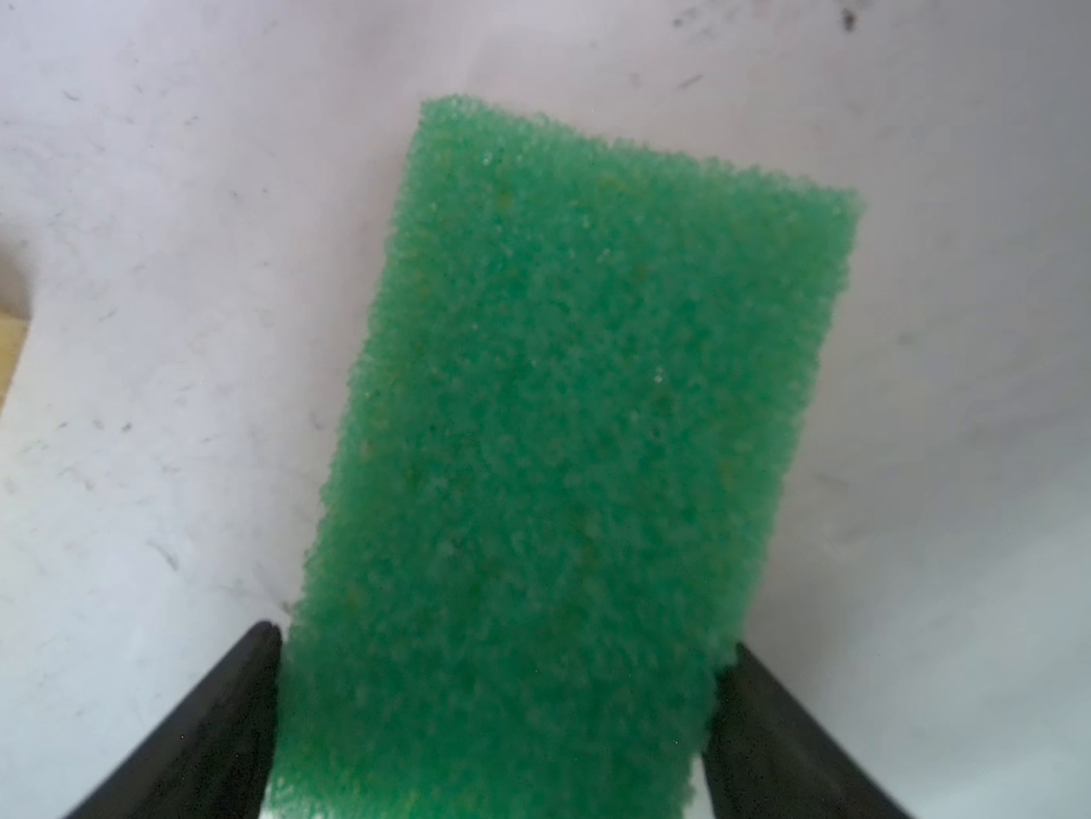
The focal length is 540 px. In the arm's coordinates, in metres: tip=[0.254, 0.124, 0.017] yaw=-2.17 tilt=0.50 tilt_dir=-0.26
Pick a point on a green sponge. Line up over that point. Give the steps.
Green sponge: at (463, 720)
Spot straight below the gripper: (484, 647)
Gap right in the image ≈ 0.001 m
Gap up in the image ≈ 0.001 m
Image right, in the arm's axes = (cos(yaw), sin(yaw)) = (cos(-2.17), sin(-2.17)) = (-0.564, -0.826)
Image up, in the arm's axes = (-sin(yaw), cos(yaw)) = (0.826, -0.564)
Move = gap right × image right + gap up × image up = 0.001 × (-0.564, -0.826) + 0.001 × (0.826, -0.564) = (0.000, -0.001) m
New position = tip + move = (0.254, 0.124) + (0.000, -0.001) = (0.254, 0.123) m
Length of the move = √(0.000² + (-0.001)²) = 0.001 m
Lined up before the move (within 0.02 m)? 0.001 < 0.02, so yes
